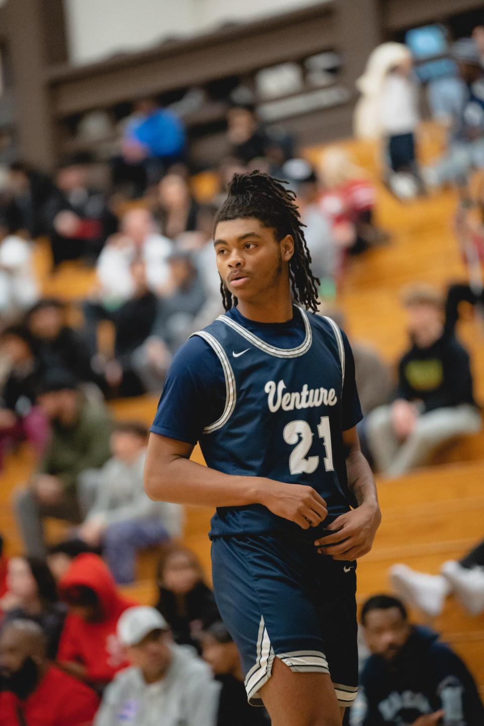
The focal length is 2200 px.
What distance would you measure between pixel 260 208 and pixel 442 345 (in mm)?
8063

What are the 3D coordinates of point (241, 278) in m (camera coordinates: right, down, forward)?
(0.00, -0.20, 5.22)

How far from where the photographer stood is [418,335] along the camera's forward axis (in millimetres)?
13427

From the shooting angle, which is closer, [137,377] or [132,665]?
[132,665]

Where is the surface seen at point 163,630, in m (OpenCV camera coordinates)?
(-0.34, 1.16, 9.53)

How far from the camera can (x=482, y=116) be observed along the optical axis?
17.1m

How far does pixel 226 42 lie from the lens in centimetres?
2836

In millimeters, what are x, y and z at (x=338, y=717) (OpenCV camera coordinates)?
(213, 786, 4894)

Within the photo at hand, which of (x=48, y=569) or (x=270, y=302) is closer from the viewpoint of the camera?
(x=270, y=302)

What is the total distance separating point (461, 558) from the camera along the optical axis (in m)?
10.2

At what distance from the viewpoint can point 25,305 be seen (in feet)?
68.3

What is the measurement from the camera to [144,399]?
17.2m

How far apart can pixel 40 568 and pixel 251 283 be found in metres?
6.86

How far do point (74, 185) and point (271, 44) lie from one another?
4304 mm

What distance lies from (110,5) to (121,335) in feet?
53.5

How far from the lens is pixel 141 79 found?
29.3m

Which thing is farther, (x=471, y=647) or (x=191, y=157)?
(x=191, y=157)

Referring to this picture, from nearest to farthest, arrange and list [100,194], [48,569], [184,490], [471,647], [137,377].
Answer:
[184,490]
[471,647]
[48,569]
[137,377]
[100,194]

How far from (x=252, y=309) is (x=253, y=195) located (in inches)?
10.9

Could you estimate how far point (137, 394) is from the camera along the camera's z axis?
17.6 meters

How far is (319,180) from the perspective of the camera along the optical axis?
20111 mm

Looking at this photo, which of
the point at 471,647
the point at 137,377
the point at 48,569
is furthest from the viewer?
the point at 137,377

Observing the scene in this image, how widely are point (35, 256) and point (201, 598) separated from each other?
49.3ft
